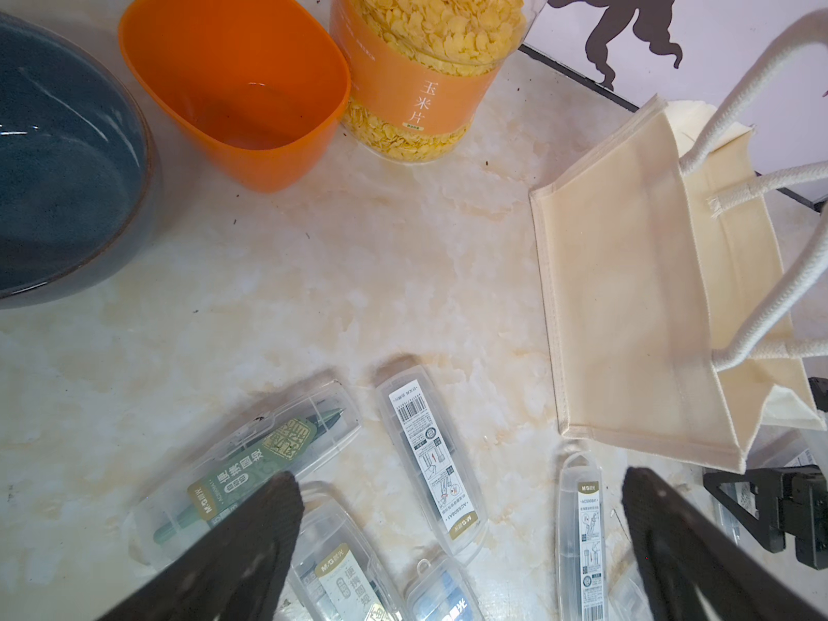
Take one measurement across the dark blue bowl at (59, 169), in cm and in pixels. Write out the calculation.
Real span ≈ 13.6 cm
Edge pixels: (59, 37), (59, 297)
Span in pixels = 297 - 37 = 260 px
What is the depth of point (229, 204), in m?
0.26
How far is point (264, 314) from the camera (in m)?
0.25
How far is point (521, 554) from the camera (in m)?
0.29
